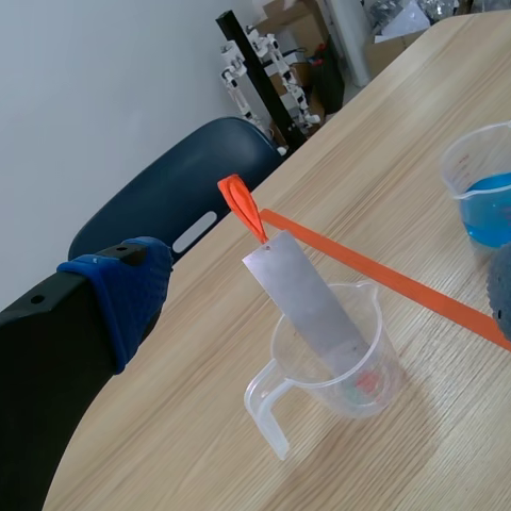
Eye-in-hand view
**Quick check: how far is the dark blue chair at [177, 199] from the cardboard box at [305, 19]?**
1940 millimetres

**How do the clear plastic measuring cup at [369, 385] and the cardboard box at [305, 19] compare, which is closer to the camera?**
The clear plastic measuring cup

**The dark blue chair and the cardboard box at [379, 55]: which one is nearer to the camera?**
The dark blue chair

